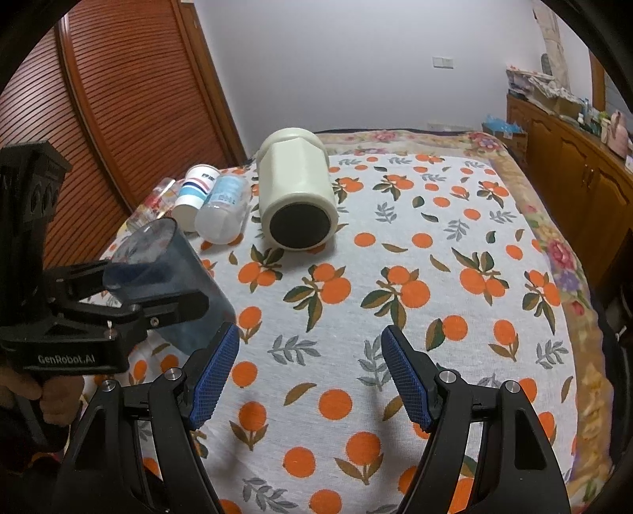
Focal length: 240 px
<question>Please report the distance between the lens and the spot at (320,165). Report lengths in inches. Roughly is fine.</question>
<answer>9 in</answer>
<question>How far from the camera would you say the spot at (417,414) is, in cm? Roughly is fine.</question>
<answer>7 cm</answer>
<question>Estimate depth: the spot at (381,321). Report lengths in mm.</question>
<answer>171 mm</answer>
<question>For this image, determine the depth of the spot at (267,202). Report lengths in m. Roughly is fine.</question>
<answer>0.20 m</answer>
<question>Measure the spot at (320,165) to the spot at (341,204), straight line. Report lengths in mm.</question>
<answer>69 mm</answer>
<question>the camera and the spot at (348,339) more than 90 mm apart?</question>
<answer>yes</answer>
